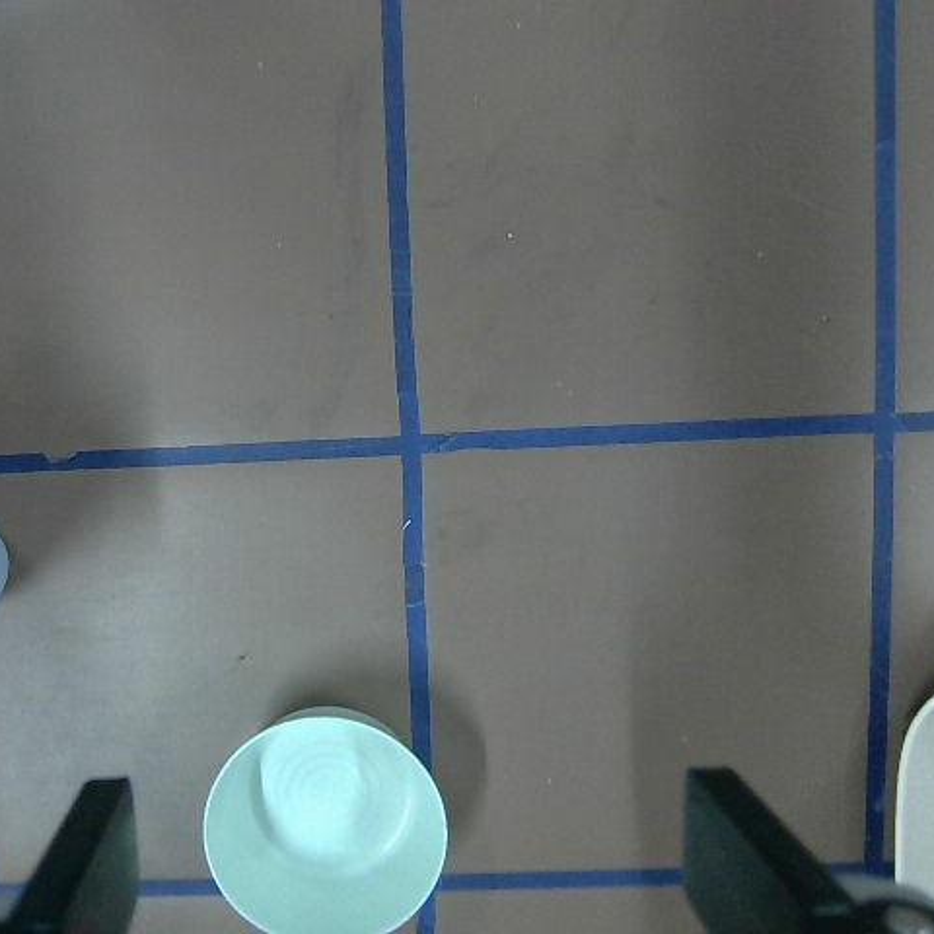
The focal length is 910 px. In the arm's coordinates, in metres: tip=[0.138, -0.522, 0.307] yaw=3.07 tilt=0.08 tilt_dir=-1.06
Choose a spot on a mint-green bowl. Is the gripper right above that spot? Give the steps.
Mint-green bowl: pixel (325, 831)
Going straight down, the gripper lands at: (389, 552)
Error right in the picture ≈ -0.037 m
Error up in the picture ≈ -0.152 m
Picture right, in the arm's axes = (cos(yaw), sin(yaw)) = (cos(3.07), sin(3.07)) = (-0.997, 0.072)
Picture up, in the arm's axes = (-sin(yaw), cos(yaw)) = (-0.072, -0.997)
Move = error right * picture right + error up * picture up = -0.037 * (-0.997, 0.072) + (-0.152) * (-0.072, -0.997) = (0.048, 0.149) m
Target = tip + move = (0.138, -0.522) + (0.048, 0.149) = (0.186, -0.373) m
Distance to move = sqrt(0.048^2 + 0.149^2) = 0.157 m
Lined up (within 0.02 m)? 0.157 >= 0.02, so no
